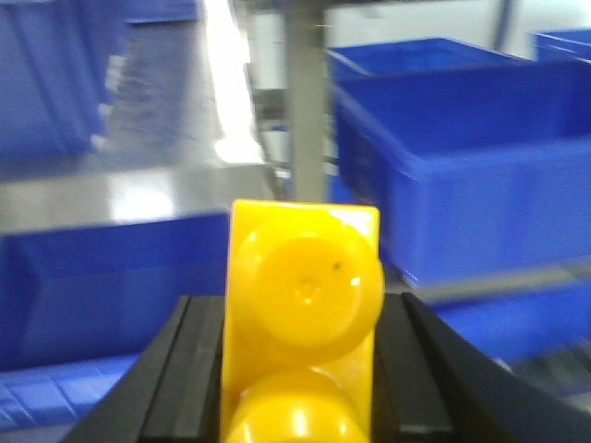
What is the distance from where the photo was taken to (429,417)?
0.279ft

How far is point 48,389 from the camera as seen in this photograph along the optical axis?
65.5 centimetres

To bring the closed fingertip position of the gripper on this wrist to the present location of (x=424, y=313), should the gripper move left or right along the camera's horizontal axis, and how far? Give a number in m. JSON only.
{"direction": "right", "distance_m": 0.029}

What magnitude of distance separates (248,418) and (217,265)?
0.871m

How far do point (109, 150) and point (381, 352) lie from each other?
0.452m

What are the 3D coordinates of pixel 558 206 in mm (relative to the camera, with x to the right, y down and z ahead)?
(314, 0, 552)

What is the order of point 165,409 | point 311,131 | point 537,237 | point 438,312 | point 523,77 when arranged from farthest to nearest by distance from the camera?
point 523,77 → point 438,312 → point 537,237 → point 311,131 → point 165,409

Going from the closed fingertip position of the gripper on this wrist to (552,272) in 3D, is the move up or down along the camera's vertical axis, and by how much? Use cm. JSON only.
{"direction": "down", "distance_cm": 5.7}

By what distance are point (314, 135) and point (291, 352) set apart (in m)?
0.391

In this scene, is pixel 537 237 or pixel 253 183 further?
pixel 537 237

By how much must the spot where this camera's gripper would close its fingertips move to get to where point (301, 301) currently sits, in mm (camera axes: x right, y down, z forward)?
(1, -12, -34)

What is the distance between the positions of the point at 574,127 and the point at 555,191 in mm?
425

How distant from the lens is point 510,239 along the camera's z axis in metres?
0.567

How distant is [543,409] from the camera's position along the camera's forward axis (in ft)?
0.236

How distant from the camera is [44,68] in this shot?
415mm

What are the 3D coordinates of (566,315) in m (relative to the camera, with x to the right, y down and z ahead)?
(0.412, 0.166, 0.702)

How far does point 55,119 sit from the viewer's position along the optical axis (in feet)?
1.462

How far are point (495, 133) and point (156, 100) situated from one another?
636 millimetres

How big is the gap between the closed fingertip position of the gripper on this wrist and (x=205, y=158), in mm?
365

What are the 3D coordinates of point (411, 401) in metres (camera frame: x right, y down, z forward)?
(0.022, 0.037, 0.088)

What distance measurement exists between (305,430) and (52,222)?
0.445 m

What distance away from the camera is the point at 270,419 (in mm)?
82

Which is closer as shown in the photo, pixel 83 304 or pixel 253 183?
pixel 253 183

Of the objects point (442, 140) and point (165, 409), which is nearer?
point (165, 409)

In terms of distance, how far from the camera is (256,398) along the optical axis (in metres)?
0.088

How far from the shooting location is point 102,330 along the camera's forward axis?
83.9cm

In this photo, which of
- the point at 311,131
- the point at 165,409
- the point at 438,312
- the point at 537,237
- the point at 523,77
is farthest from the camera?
the point at 523,77
